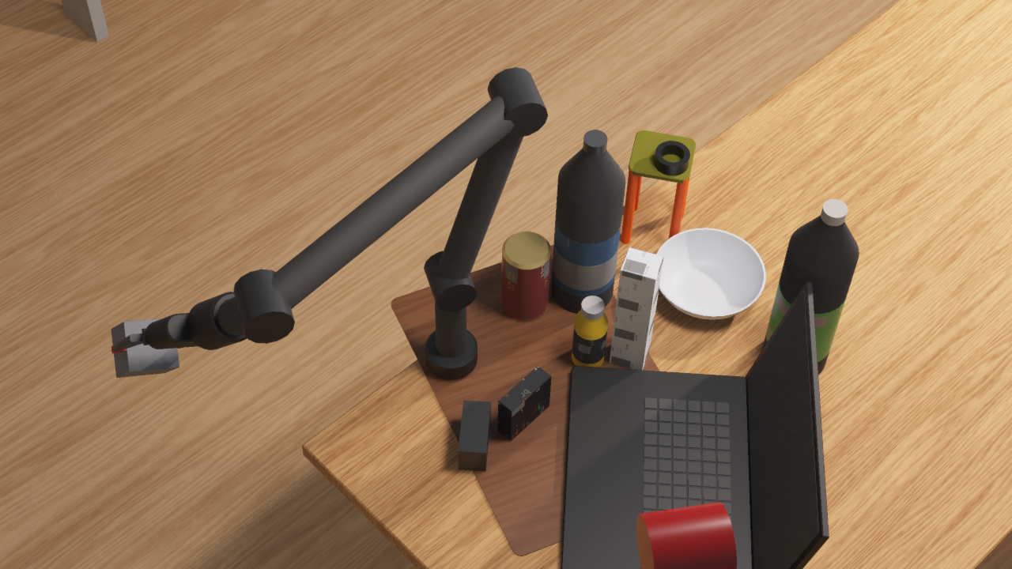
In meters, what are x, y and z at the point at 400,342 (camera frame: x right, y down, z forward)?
(-0.197, 0.108, 2.918)

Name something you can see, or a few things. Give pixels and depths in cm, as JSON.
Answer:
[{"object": "can", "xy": [525, 275], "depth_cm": 208.8}, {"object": "laptop", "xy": [700, 453], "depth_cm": 203.2}]

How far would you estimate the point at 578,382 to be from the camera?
2096mm

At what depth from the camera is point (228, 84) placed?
3.321 m

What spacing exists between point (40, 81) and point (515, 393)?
1.739m

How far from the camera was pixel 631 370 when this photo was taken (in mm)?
2110

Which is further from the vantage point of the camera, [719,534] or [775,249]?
[775,249]

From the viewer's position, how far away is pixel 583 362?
83.06 inches

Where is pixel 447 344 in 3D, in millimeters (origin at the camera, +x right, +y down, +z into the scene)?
(-78, 79, 2066)

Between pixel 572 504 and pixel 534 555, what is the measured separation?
82 millimetres

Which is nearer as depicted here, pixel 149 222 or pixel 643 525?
pixel 643 525

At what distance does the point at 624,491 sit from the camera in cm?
199.4

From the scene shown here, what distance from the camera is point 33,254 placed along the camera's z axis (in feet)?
9.949

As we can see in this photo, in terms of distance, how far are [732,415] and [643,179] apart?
117.2 cm

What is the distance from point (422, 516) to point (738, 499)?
40.1 cm

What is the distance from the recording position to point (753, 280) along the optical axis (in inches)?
86.36

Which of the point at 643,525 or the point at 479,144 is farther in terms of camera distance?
the point at 479,144

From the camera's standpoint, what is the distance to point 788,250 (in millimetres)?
1963
